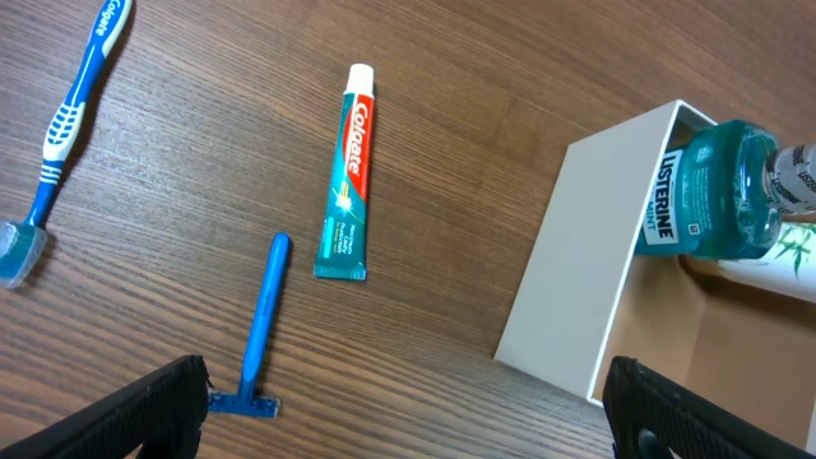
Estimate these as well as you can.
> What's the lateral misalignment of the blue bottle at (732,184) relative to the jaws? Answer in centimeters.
16.7 cm to the right
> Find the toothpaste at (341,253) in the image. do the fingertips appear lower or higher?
Lower
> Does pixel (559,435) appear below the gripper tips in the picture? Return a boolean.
True
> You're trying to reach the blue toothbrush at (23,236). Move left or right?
Left
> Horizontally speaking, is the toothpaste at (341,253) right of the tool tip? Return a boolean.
False
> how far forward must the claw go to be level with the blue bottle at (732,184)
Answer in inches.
5.1 in
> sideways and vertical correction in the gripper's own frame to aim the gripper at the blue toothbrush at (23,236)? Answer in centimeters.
20.7 cm to the left, 2.8 cm down
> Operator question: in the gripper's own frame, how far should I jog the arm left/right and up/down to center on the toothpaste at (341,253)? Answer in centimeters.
4.3 cm to the left, 6.0 cm down
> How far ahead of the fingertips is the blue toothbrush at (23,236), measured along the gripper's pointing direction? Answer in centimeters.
12.6 cm
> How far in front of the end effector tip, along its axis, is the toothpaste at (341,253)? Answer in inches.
6.5 in
